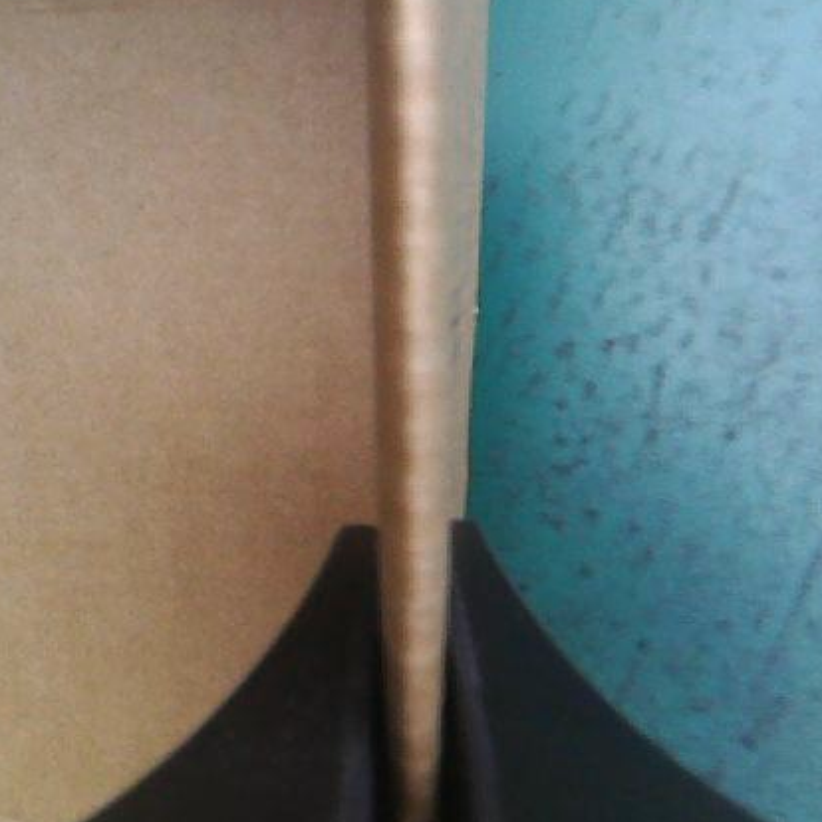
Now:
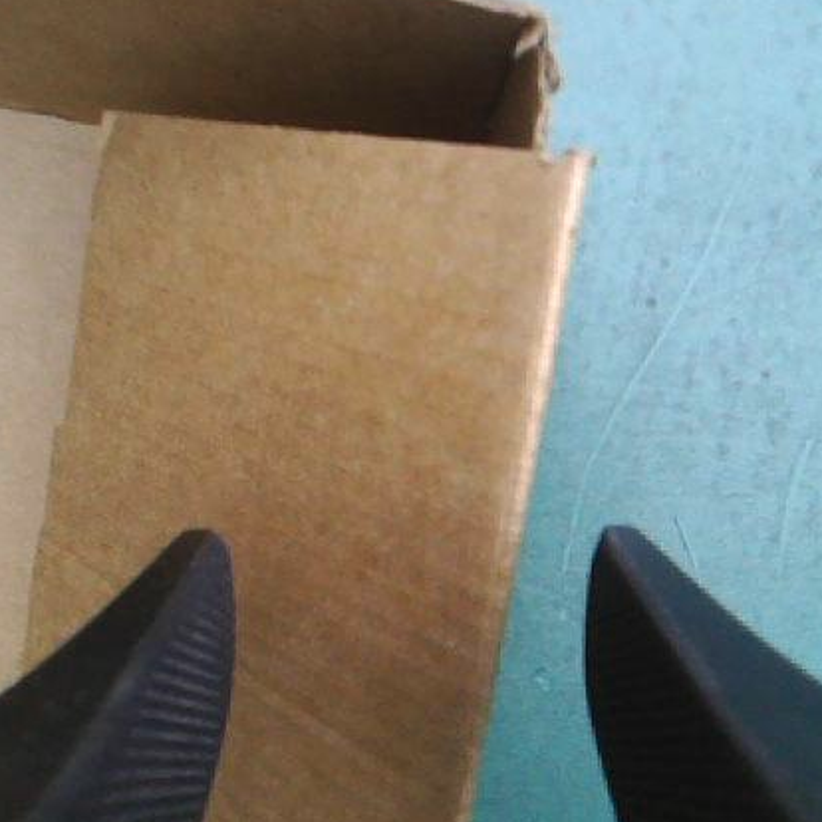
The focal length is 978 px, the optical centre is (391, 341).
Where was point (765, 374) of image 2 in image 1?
out of view
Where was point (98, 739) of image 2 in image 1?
on the gripper
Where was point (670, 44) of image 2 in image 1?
out of view
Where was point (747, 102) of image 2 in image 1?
out of view
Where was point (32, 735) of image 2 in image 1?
on the gripper
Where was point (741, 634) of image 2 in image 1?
on the gripper
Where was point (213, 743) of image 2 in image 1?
on the gripper
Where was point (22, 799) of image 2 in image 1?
on the gripper
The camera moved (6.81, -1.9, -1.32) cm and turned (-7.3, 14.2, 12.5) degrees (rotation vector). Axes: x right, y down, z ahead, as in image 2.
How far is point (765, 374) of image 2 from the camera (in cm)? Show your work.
In image 1: out of view, so can't triangulate
Depth by eye ≈ 23.2 cm
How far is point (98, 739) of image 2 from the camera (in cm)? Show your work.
In image 1: it moves with the camera, so can't triangulate
Depth by eye ≈ 7.5 cm
